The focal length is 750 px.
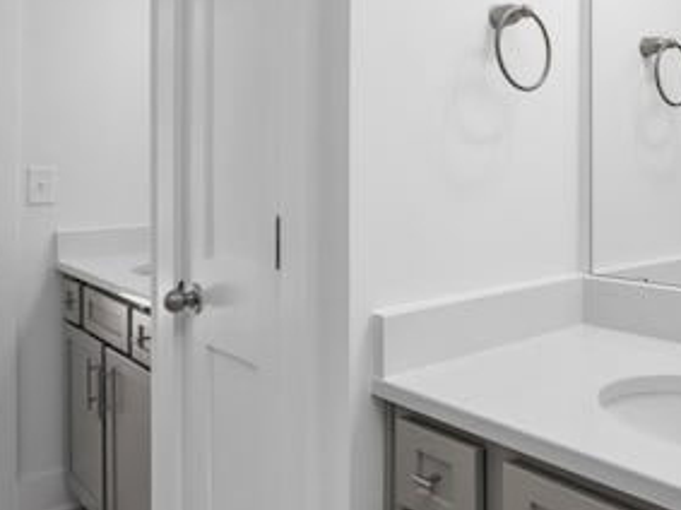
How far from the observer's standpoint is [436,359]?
51.6 inches

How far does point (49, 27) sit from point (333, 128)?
188cm

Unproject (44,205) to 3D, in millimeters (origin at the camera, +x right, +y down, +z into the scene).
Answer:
(-1010, -188, 2767)

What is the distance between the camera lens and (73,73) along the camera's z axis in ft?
9.11

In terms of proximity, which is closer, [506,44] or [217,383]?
[506,44]

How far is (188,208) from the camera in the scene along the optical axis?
170 centimetres

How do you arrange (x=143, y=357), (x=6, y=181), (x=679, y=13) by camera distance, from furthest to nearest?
(x=6, y=181) > (x=143, y=357) > (x=679, y=13)

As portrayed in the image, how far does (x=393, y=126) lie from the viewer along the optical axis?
48.5 inches

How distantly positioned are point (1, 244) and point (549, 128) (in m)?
1.96

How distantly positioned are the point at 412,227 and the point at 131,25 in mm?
2030

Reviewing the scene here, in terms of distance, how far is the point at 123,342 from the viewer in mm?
2289

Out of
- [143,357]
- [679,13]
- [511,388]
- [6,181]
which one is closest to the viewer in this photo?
[511,388]

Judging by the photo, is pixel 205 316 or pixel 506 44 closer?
pixel 506 44

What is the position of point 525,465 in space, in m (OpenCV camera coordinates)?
(0.26, 0.28, 1.04)

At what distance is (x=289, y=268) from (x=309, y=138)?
0.23 meters

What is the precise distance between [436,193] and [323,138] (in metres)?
0.22

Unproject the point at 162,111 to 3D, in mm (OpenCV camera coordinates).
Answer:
(-398, -332, 1746)

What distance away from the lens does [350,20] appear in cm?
116

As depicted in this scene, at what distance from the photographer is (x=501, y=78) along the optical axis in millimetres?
1385

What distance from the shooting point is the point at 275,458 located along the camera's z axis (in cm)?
144

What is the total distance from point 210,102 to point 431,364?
723 mm

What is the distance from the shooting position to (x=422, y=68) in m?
1.26

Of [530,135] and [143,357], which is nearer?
[530,135]
